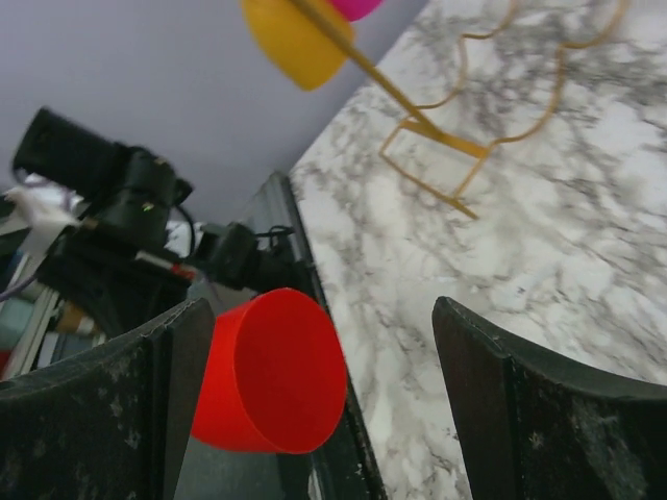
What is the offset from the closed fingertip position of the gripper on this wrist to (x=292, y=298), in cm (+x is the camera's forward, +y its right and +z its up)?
(7.5, -1.8, -0.5)

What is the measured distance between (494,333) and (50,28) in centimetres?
78.3

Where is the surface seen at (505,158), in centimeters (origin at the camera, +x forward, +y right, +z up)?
(42.9, 17.9, 9.9)

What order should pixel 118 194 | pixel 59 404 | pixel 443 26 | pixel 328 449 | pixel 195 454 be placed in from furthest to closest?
pixel 195 454 > pixel 443 26 > pixel 328 449 > pixel 118 194 > pixel 59 404

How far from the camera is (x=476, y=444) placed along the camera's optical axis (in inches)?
4.00

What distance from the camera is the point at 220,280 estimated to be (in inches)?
22.59

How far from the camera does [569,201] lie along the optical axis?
0.359 meters

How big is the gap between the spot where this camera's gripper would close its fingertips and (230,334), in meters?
0.070

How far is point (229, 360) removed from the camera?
18.8 cm

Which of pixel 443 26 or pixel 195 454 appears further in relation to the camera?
pixel 195 454

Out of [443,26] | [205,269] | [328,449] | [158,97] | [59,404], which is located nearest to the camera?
[59,404]

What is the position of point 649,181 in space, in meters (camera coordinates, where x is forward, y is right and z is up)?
(0.316, 0.245, 0.056)

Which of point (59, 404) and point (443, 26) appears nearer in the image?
point (59, 404)

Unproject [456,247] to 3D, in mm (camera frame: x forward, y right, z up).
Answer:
(432, 127, 6)

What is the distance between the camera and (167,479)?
0.108 m

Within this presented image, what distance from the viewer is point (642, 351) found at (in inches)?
10.93

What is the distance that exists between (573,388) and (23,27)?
81.9cm

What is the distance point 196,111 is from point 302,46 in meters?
0.434

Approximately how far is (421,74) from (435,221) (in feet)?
0.871

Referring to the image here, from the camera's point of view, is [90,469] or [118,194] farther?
[118,194]

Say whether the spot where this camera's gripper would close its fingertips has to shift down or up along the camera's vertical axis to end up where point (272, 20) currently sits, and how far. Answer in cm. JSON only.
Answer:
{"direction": "up", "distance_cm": 22.8}

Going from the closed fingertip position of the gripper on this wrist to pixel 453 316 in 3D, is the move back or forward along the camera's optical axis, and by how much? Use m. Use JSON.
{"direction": "back", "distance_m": 0.028}

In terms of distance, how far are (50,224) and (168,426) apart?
0.850 feet

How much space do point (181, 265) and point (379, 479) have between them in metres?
0.276

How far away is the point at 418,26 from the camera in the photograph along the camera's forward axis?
2.184ft

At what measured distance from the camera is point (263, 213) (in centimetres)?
82.6

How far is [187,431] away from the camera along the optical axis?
0.403 feet
